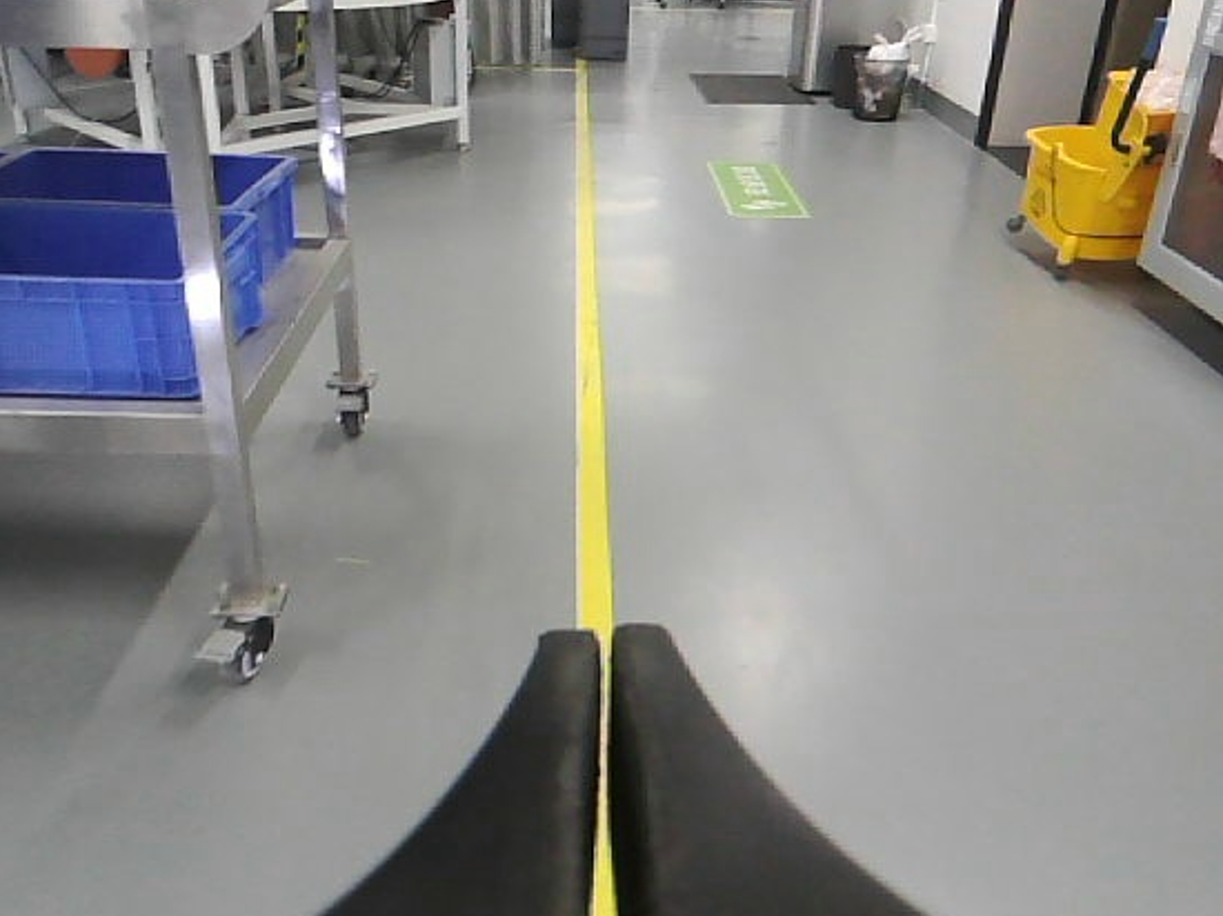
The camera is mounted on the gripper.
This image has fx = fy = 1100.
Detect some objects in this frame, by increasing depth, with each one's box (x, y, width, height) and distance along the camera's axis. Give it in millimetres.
yellow mop bucket: [1007, 56, 167, 215]; 3048 mm
green floor sign: [709, 162, 100, 56]; 4007 mm

